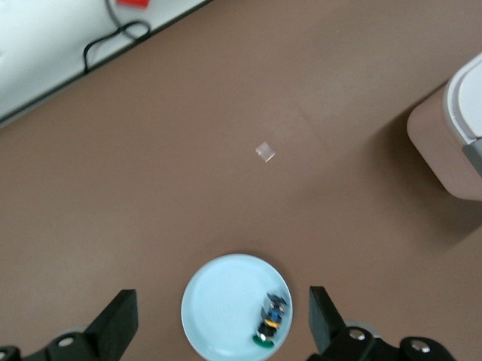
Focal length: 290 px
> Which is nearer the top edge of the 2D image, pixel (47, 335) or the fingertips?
The fingertips
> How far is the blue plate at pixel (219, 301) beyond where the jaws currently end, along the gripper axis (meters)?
0.317 meters
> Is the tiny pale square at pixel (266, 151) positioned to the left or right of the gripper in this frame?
Right
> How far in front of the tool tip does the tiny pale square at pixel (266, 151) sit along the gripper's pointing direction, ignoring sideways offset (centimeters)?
36.3 centimeters
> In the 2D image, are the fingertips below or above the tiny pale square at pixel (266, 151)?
Below
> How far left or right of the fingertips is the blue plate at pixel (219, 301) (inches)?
Left: 1.2 inches
